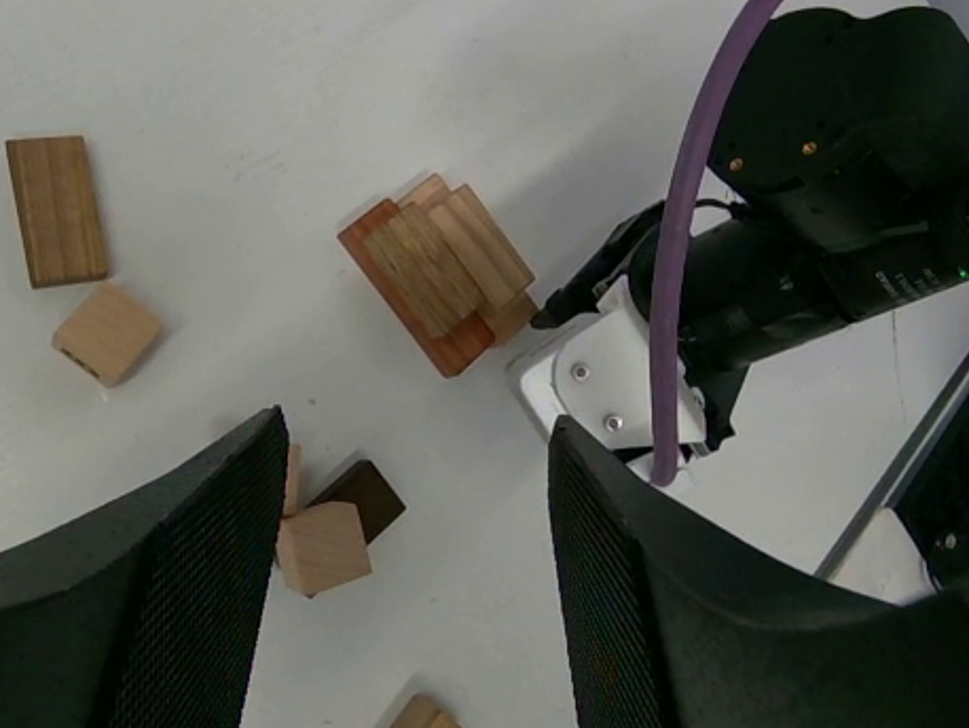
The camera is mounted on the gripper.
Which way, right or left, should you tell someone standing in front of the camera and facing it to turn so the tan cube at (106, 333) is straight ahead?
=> Right
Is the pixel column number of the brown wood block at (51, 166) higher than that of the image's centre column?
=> No
